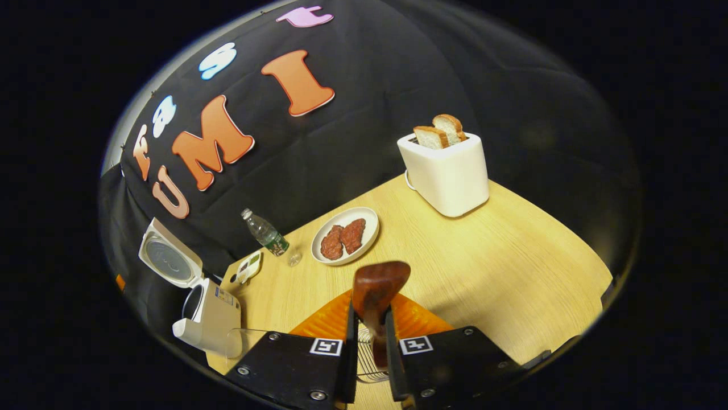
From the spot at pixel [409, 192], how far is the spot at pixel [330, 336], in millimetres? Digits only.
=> 475
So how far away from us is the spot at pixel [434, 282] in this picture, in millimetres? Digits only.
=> 254
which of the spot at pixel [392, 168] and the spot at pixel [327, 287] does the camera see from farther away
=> spot at pixel [392, 168]
